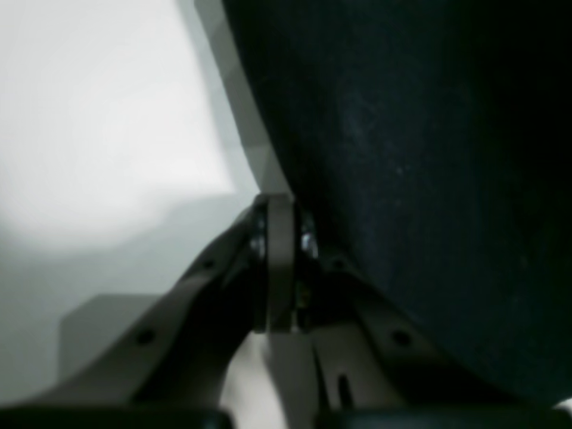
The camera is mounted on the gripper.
**Question:** How far away does the surface at 140,162 sit from the point where this was shot?
**Answer:** about 12.7 cm

**Question:** Checking: how far is the surface at 182,142 from my camera right now?
**Answer:** about 12.8 cm

**Question:** how far apart the surface at 208,157 and the surface at 508,347
**Answer:** about 14.4 cm

**Question:** From the viewpoint of this shot, is the surface at 401,283 under 20 cm away?
**Answer:** yes

